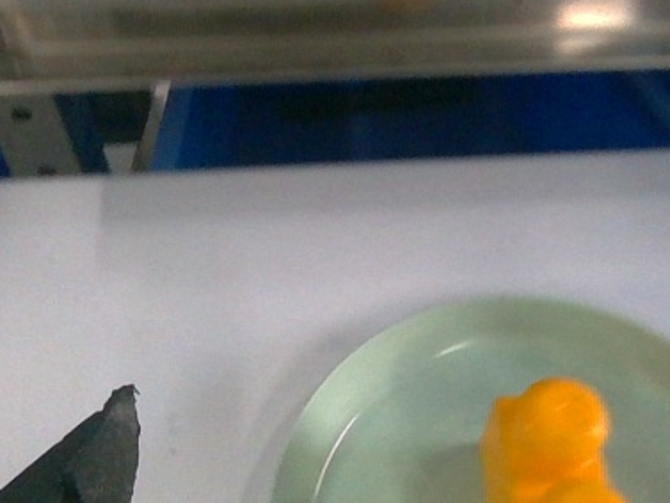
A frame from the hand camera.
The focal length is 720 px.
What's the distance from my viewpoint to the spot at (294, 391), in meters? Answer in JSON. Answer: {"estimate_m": 0.286}
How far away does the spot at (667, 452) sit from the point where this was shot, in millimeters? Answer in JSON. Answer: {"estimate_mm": 264}
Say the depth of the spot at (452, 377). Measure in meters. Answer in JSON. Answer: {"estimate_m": 0.287}
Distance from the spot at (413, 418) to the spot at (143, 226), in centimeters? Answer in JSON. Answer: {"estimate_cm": 16.4}
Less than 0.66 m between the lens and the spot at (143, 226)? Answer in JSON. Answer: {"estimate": true}
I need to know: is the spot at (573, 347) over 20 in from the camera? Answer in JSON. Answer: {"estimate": false}
